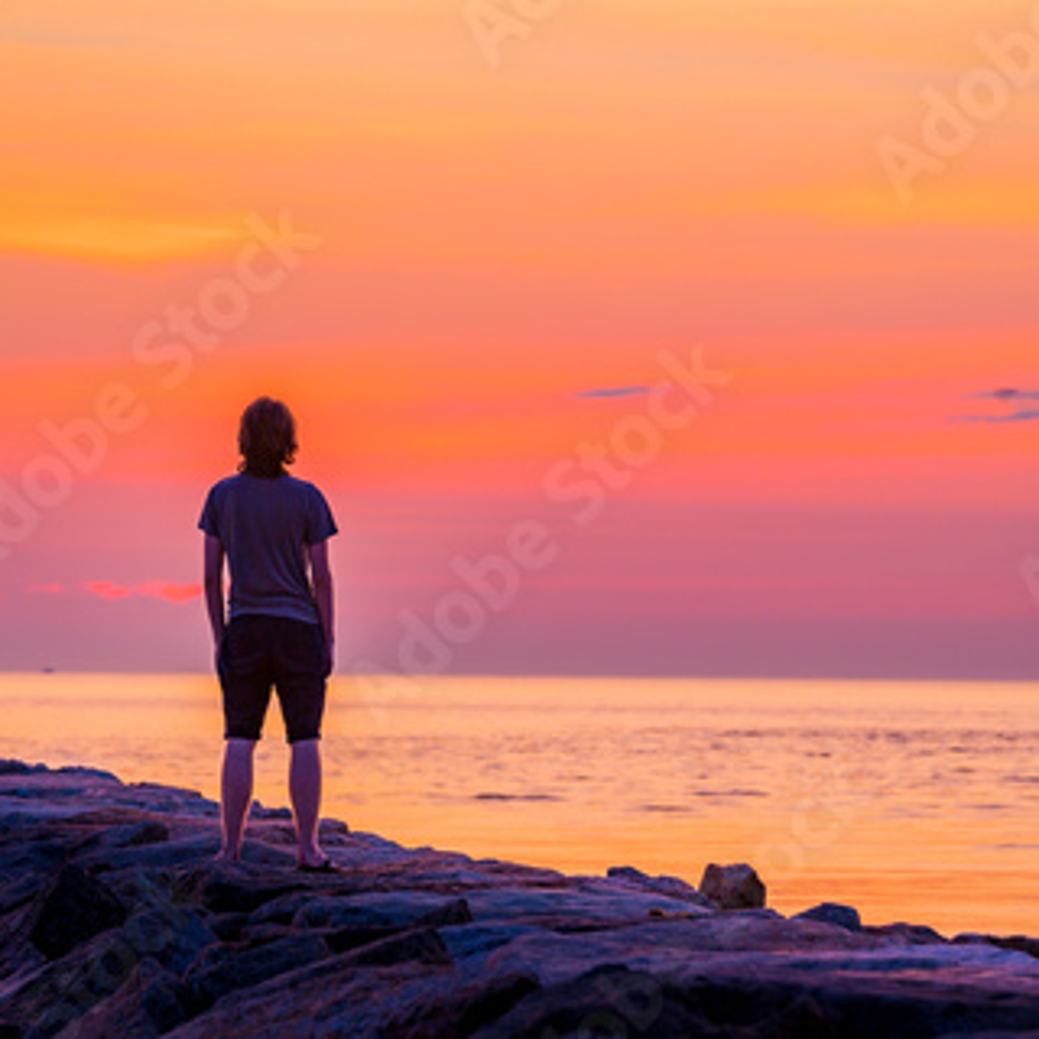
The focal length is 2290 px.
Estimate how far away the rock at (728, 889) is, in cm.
1309.4
